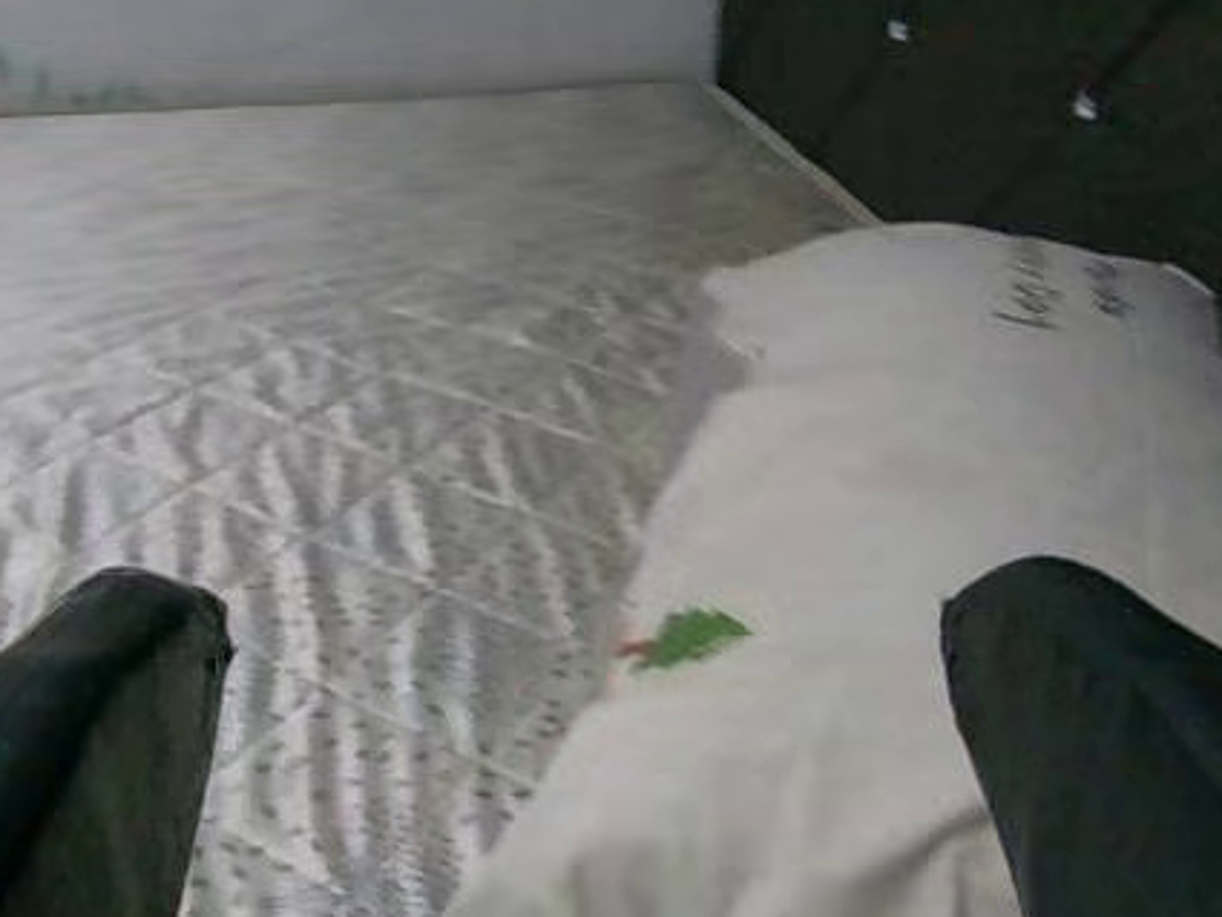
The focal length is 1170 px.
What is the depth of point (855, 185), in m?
1.086
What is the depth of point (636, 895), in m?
0.403
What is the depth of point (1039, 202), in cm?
84.3
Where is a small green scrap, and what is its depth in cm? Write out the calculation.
Pixel: (691, 636)
Endpoints: (628, 652), (739, 622)
Apparent size = sqrt((739 - 628)^2 + (652 - 622)^2) = 115 px
True size ≈ 4.6 cm
Distance from the camera = focal length * true size / apparent size = 1170 * 4.6 / 115 = 46.8 cm
